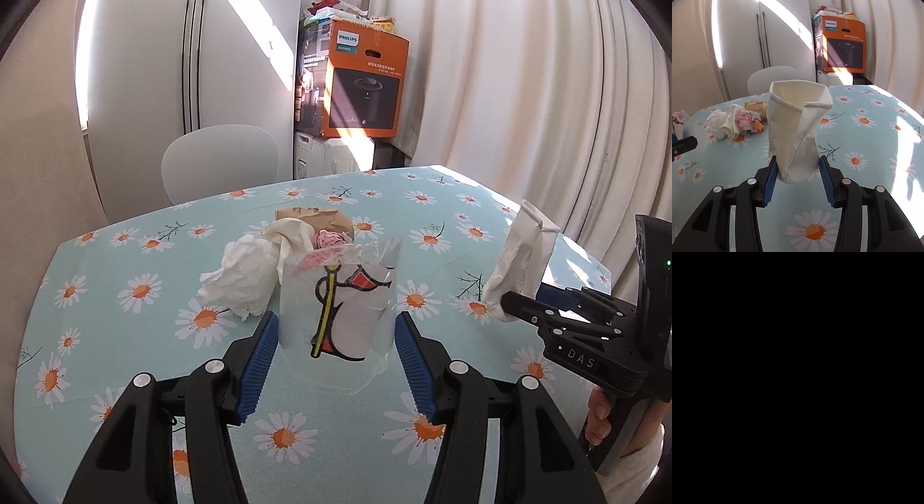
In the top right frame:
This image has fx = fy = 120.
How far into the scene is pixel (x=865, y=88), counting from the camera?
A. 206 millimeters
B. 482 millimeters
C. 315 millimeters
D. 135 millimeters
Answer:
B
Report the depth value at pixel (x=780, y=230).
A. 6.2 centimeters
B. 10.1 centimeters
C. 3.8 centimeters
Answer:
B
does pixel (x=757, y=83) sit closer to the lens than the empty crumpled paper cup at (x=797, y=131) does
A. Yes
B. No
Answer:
B
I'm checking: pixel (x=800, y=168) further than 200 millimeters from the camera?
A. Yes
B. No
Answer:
B
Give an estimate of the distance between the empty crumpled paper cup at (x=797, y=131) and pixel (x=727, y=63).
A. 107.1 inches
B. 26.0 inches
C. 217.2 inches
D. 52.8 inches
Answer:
D
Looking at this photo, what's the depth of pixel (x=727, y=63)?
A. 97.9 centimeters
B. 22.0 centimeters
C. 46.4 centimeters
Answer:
A
